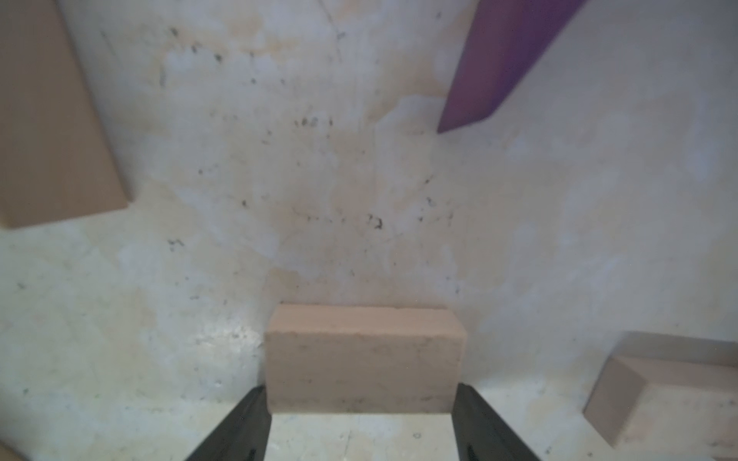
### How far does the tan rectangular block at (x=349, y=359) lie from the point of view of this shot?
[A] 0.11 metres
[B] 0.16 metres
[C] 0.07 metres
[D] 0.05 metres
[C] 0.07 metres

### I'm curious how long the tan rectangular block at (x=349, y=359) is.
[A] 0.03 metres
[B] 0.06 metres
[B] 0.06 metres

